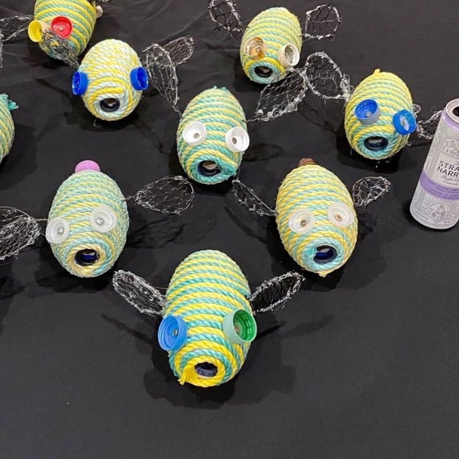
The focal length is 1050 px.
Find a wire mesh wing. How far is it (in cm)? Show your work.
Pixel: (166, 195)
Opposite edges: (127, 199), (192, 192)
Span in pixels = √((192 − 127)² + (199 − 192)²) = 65 px
Actual span ≈ 7.6 cm
Distance from the camera = focal length × actual span / span in pixels = 1050 × 7.6 / 65 = 122.8 cm
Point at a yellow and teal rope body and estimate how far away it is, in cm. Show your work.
Pixel: (206, 316)
Opposite edges: (206, 386), (208, 251)
Span in pixels = √((208 − 206)² + (386 − 251)²) = 135 px
Actual span ≈ 13.0 cm
Distance from the camera = focal length × actual span / span in pixels = 1050 × 13.0 / 135 = 101.1 cm
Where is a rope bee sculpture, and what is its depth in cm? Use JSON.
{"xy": [85, 218], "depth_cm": 108.0}
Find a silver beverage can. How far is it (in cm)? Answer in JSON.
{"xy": [453, 162], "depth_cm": 112.2}
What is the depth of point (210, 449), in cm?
97.2
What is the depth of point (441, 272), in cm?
113.7
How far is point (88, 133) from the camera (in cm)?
132.3
